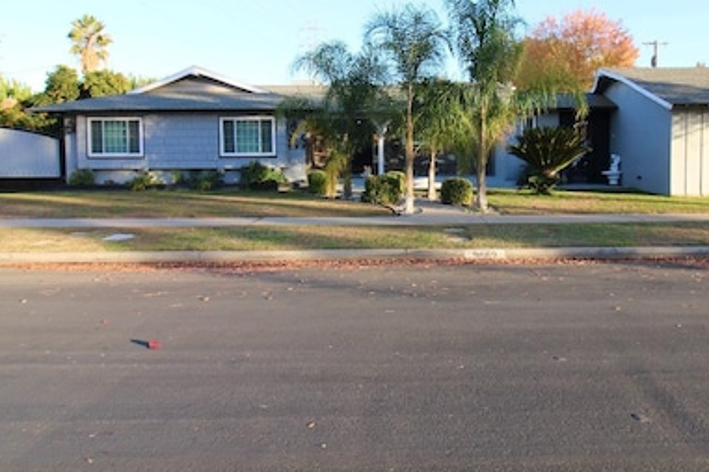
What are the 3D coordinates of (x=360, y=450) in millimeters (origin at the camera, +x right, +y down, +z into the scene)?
(40, 1201, 4082)

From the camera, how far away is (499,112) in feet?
51.2

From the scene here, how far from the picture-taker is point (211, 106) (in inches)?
934

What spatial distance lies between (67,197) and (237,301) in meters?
14.5

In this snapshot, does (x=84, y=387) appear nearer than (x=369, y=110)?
Yes

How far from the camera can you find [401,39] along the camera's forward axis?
15.2m

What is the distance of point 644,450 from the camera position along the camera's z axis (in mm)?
3919

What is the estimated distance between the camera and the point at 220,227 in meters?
14.1

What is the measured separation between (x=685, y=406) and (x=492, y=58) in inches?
448

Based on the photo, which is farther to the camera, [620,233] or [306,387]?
[620,233]

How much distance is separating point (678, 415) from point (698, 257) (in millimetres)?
7210

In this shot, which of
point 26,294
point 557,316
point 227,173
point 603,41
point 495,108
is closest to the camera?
point 557,316

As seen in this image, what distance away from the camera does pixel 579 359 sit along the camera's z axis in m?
5.57

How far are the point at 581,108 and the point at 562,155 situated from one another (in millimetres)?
3693

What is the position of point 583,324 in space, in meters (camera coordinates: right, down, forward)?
(2.19, 0.85, 6.68)

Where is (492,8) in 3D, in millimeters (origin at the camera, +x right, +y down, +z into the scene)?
(3012, -4992, 15016)

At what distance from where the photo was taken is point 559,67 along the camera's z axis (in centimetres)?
1605

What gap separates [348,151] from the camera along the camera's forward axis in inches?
716

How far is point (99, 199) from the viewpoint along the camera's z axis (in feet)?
66.1

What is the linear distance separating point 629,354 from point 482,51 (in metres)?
10.4

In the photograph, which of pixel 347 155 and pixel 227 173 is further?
pixel 227 173

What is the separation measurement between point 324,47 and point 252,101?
8141 mm

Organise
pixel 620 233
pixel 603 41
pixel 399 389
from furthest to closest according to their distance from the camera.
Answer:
pixel 603 41
pixel 620 233
pixel 399 389
